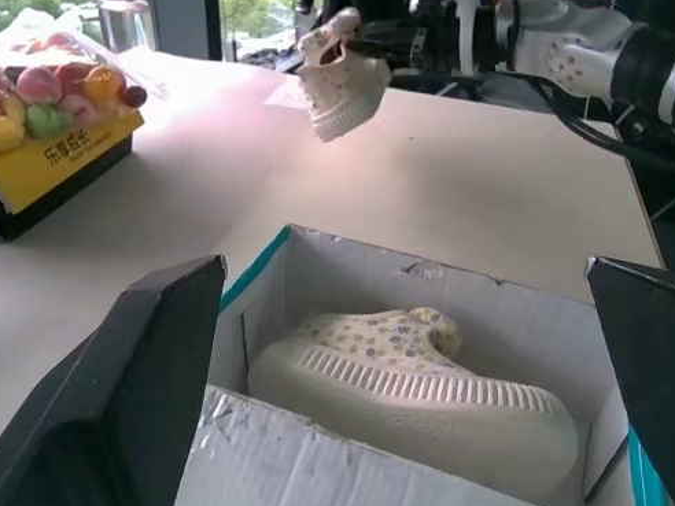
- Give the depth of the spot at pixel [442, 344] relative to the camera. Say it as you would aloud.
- twenty-eight centimetres
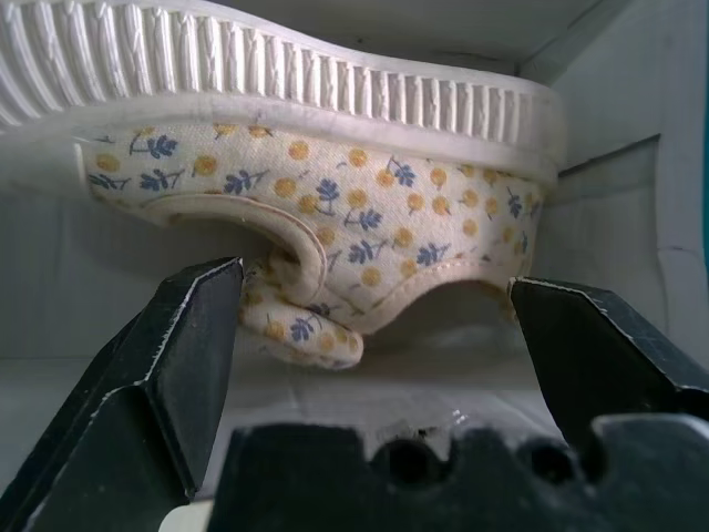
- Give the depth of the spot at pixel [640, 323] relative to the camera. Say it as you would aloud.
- seven centimetres
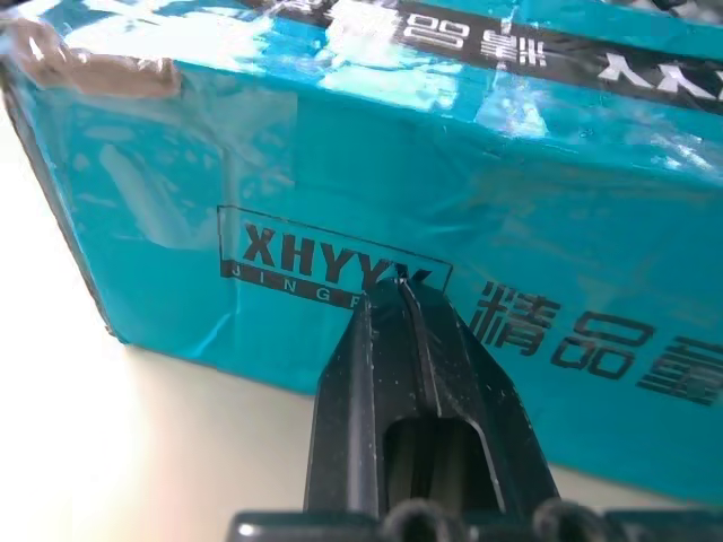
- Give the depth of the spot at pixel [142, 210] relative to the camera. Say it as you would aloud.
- ten centimetres
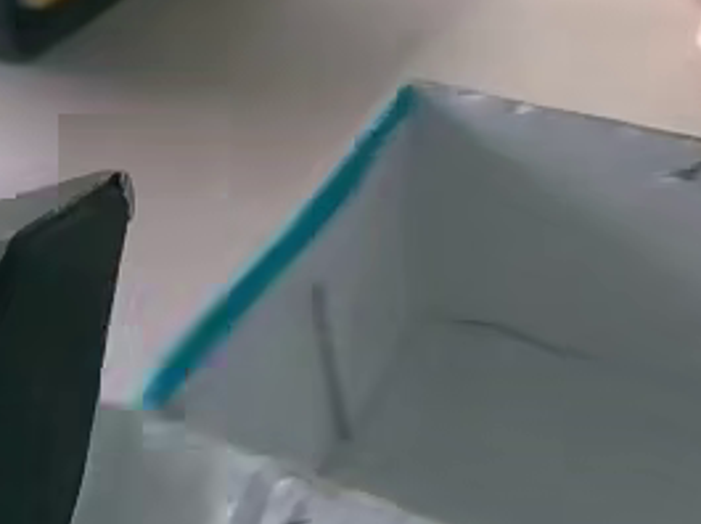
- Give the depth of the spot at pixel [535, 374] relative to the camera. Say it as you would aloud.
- twenty-nine centimetres
